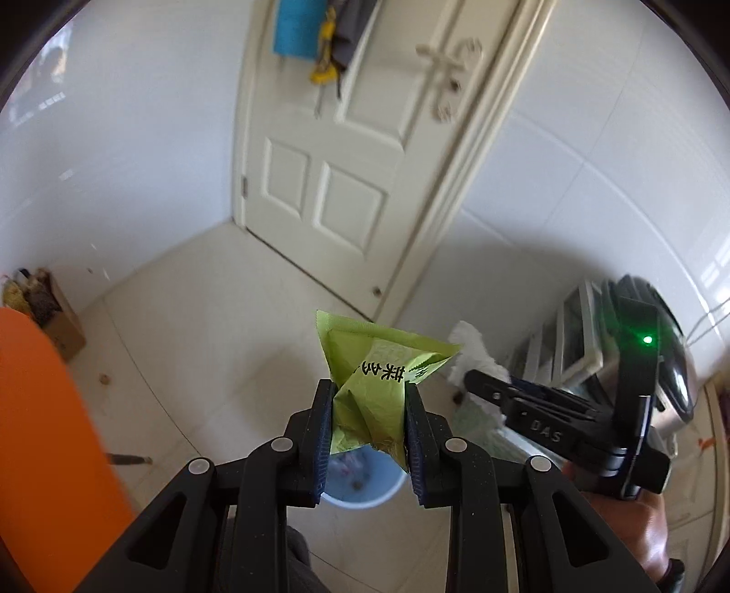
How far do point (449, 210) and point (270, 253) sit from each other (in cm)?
85.2

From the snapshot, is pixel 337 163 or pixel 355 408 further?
pixel 337 163

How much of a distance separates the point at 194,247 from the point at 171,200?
0.251 metres

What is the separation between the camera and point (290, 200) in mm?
1019

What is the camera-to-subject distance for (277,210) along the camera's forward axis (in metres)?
1.092

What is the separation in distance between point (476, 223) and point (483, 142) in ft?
0.721

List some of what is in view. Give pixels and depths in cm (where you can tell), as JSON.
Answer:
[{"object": "green wrapper", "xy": [374, 379], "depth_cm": 9.8}, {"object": "blue bin", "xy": [365, 491]}, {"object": "orange table", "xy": [41, 456]}]

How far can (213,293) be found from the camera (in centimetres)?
99.8

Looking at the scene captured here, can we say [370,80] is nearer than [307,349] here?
Yes

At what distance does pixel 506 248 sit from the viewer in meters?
0.668

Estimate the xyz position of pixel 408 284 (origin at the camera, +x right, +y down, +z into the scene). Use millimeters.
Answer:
(135, -92, 888)

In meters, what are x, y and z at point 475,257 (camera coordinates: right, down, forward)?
(0.304, -0.154, 0.733)

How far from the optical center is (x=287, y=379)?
3.000 feet

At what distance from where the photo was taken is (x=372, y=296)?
1.027 m

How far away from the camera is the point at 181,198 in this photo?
0.988 metres

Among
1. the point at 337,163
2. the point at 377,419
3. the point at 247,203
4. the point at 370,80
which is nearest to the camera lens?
the point at 377,419

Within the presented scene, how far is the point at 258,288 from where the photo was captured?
1.091m

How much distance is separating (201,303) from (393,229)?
0.758 m
